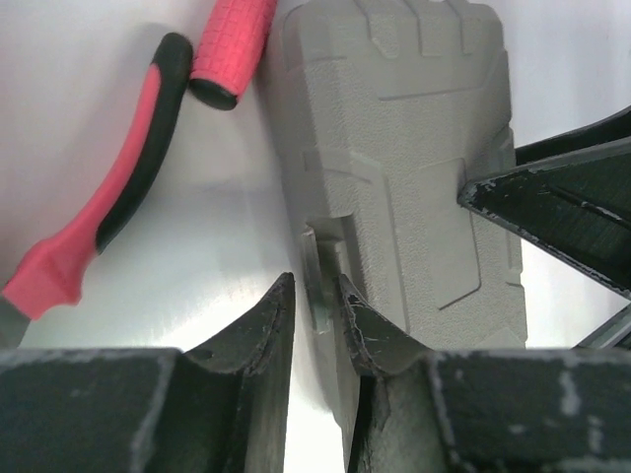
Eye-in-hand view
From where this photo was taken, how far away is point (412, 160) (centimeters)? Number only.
17.1
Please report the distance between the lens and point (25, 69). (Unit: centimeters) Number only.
12.4
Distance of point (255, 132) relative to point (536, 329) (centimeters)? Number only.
28.0
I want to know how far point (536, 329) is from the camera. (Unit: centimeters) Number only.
31.2
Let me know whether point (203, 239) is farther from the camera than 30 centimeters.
Nope
